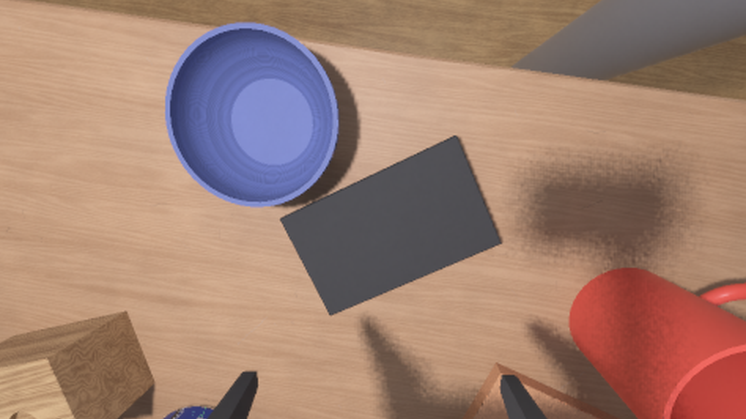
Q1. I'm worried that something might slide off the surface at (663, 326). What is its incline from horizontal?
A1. 90 deg.

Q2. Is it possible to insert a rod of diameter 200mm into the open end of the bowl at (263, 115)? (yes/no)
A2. No.

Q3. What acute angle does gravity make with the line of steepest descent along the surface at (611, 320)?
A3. 0 deg.

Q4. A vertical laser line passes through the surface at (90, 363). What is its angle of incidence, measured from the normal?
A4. 90 deg.

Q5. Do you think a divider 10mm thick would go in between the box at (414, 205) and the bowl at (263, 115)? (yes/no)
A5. Yes.

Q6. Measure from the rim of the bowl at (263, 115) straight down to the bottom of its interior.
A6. 39mm.

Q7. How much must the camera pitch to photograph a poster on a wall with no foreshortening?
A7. 80 deg.

